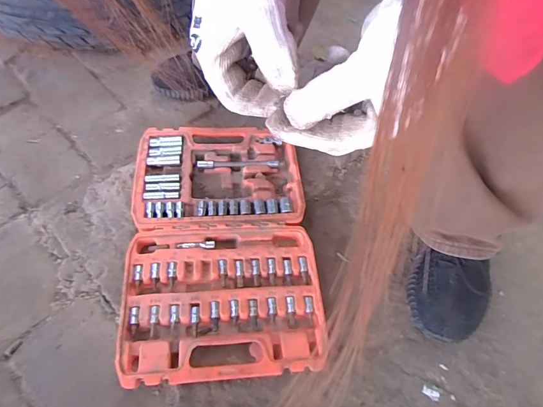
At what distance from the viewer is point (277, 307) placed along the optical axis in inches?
18.92

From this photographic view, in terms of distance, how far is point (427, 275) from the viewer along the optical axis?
499mm

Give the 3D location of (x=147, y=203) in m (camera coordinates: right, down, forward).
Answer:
(-0.174, 0.000, 0.529)

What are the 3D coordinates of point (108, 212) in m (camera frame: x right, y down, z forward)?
(-0.238, 0.014, 0.551)

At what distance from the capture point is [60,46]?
0.737 metres

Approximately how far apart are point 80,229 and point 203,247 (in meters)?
0.183

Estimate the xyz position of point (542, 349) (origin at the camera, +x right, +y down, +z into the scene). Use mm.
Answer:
(354, 191, 496)

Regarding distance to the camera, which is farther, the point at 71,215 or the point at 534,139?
the point at 71,215

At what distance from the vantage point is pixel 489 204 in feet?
1.437

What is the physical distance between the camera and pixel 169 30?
77.4cm

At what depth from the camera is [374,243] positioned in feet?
1.875

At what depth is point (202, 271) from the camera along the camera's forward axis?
490 millimetres

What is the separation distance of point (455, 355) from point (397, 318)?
0.261 ft

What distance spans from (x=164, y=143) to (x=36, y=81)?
323 millimetres

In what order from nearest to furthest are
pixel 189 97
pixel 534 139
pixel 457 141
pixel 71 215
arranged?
pixel 534 139, pixel 457 141, pixel 71 215, pixel 189 97

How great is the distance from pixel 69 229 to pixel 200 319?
23.5cm

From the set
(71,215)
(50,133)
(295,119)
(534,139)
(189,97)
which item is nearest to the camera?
(295,119)

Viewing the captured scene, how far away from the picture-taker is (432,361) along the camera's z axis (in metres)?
0.476

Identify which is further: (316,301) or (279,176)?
(279,176)

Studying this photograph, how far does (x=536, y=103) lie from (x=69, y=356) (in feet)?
1.912

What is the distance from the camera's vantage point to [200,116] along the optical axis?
689 mm

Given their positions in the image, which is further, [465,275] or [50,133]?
[50,133]

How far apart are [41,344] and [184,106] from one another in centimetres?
44.2
